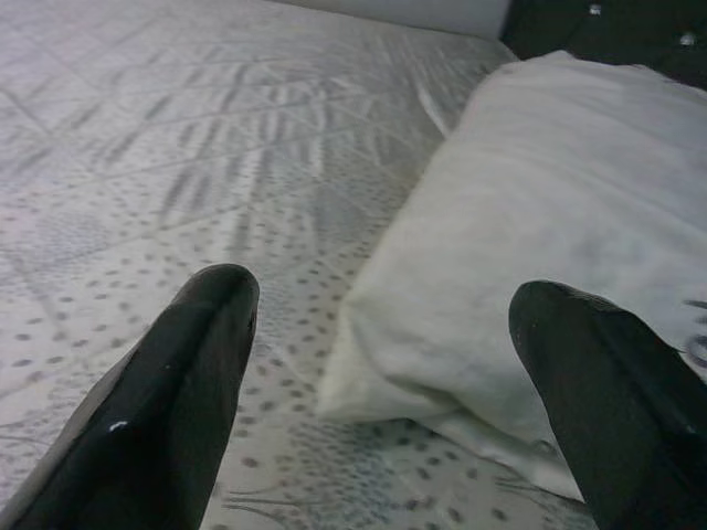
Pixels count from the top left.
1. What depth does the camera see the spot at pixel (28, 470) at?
23.1 cm
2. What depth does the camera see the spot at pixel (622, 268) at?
24.6 cm
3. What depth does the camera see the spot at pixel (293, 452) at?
26.3 cm
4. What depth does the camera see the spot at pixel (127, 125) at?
53.2 cm
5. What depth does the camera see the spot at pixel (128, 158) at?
47.5 cm
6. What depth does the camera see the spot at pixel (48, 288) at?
32.3 cm
